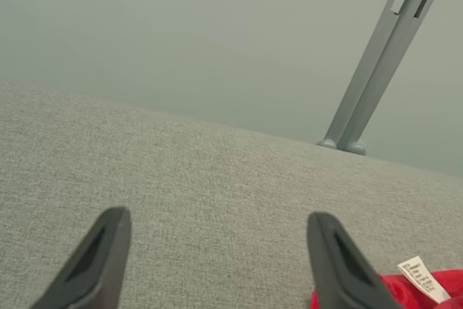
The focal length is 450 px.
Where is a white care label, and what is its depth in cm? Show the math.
Position in the image: (413, 269)
Opposite edges: (406, 261), (445, 300)
Size in pixels = sqrt((445 - 406)^2 + (300 - 261)^2) = 55 px
True size ≈ 3.5 cm
Distance = focal length * true size / size in pixels = 450 * 3.5 / 55 = 28.6 cm
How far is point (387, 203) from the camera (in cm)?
36.9
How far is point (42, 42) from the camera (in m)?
0.607
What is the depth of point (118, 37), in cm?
60.9
